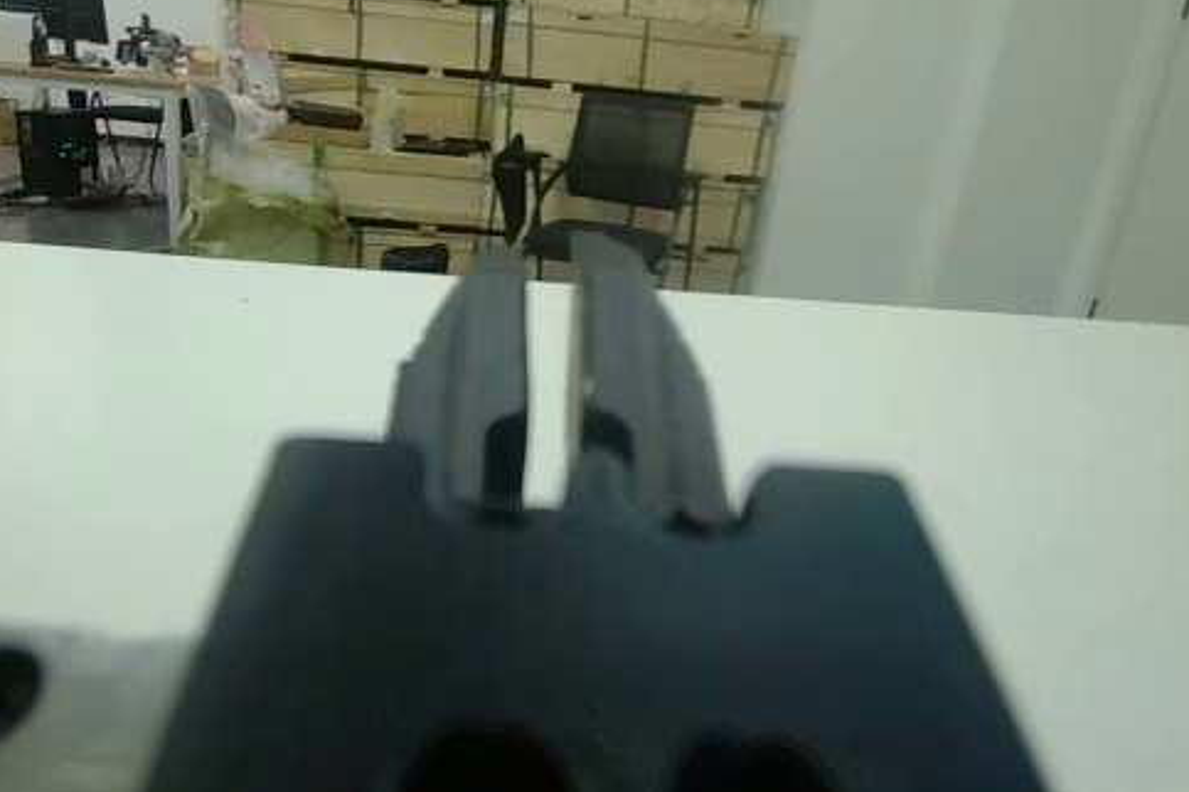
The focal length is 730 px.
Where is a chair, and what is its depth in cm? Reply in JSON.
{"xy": [619, 168], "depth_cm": 254.3}
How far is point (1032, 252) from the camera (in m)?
2.577
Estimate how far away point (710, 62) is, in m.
2.651
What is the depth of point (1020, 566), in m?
0.308
